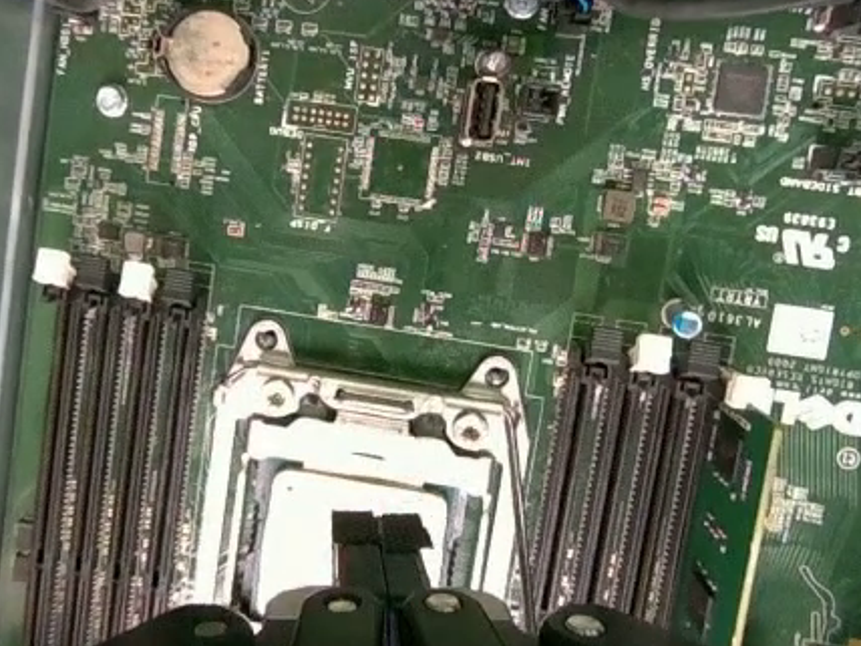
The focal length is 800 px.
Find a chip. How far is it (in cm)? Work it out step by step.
Position in the image: (741, 95)
Endpoints: (737, 116), (746, 60)
Size in pixels = sqrt((746 - 737)^2 + (116 - 60)^2) = 57 px
Real size: about 1.3 cm
Distance from the camera = focal length * real size / size in pixels = 800 * 1.3 / 57 = 18.2 cm
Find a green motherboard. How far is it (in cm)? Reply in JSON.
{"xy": [409, 170], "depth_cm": 19.0}
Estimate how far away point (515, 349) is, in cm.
18.9
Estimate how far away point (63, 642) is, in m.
0.206
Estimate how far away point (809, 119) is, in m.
0.179
